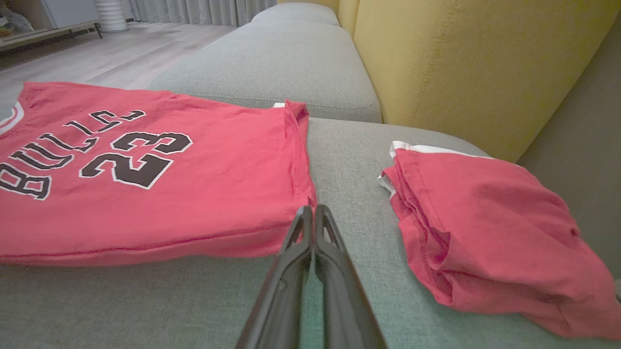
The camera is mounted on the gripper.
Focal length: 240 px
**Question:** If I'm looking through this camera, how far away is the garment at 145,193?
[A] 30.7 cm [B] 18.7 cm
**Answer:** B

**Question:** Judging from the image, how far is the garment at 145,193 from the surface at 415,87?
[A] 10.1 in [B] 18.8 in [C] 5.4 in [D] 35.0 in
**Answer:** B

